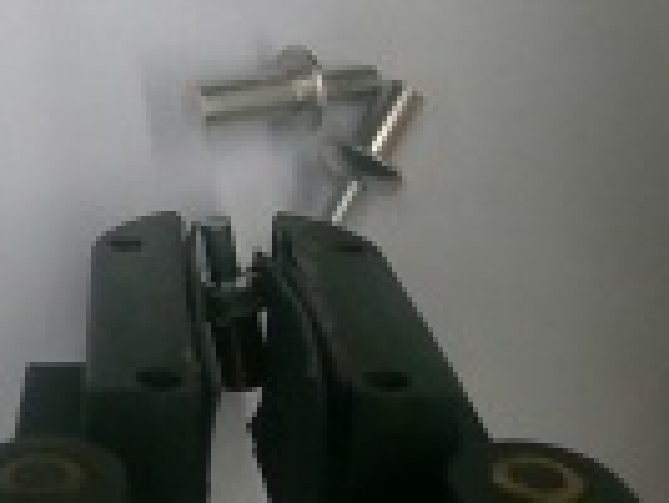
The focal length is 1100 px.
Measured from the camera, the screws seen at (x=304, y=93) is 11.3 cm away.
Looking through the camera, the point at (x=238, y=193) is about 11.6 cm away.
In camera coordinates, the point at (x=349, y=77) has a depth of 11.7 cm.
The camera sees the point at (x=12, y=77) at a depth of 11.0 cm.
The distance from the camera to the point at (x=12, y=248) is 11.1 cm.
